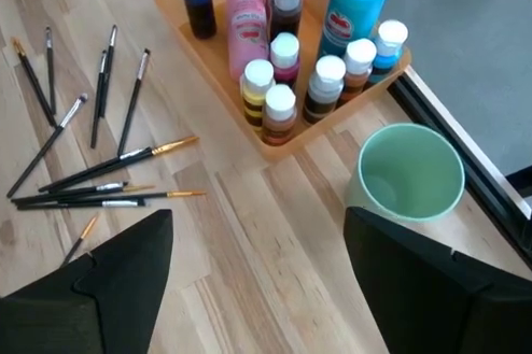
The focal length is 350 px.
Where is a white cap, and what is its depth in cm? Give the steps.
Pixel: (285, 42)
Edge pixels: (284, 32), (284, 68)
Span in pixels = 68 - 32 = 36 px
Real span ≈ 3.5 cm
Distance from the camera = focal length × real span / span in pixels = 350 × 3.5 / 36 = 34.0 cm
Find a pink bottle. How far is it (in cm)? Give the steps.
Pixel: (248, 27)
Edge pixels: (228, 26), (266, 24)
Span in pixels = √((266 - 228)² + (26 - 24)²) = 38 px
Real span ≈ 4.4 cm
Distance from the camera = focal length × real span / span in pixels = 350 × 4.4 / 38 = 40.5 cm
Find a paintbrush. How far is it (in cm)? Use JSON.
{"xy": [82, 99], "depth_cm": 44.4}
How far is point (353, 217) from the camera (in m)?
0.100
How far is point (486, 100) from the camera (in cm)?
129.4
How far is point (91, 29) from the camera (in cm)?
48.5
